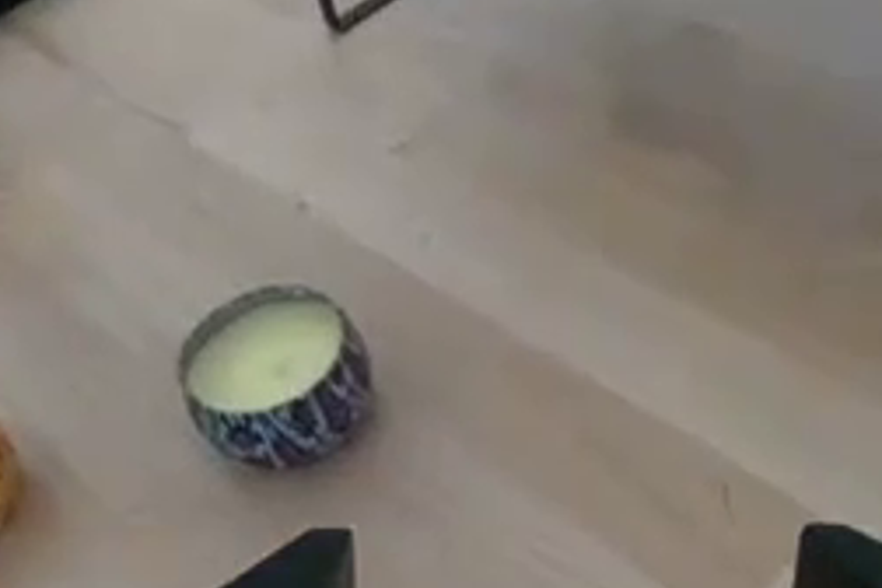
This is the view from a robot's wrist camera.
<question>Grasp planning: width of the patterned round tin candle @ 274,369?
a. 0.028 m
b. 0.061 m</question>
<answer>b</answer>
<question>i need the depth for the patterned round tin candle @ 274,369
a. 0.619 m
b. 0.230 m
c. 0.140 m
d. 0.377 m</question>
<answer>d</answer>
